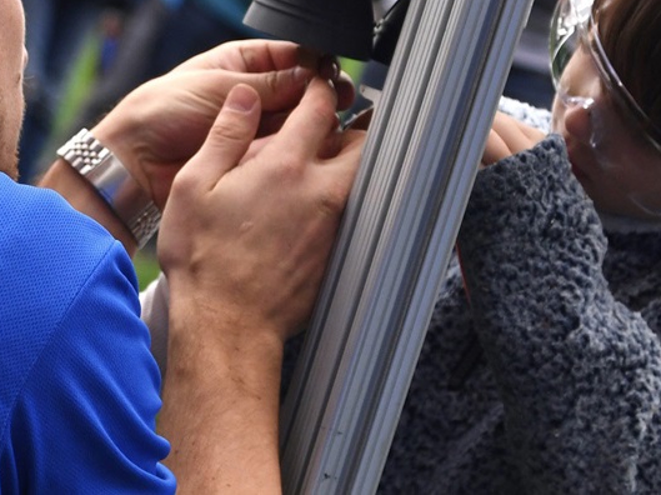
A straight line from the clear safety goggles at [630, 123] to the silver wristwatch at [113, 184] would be 30.3 centimetres long.
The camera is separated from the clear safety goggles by 111.9 centimetres.
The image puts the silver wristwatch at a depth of 126.1 centimetres.
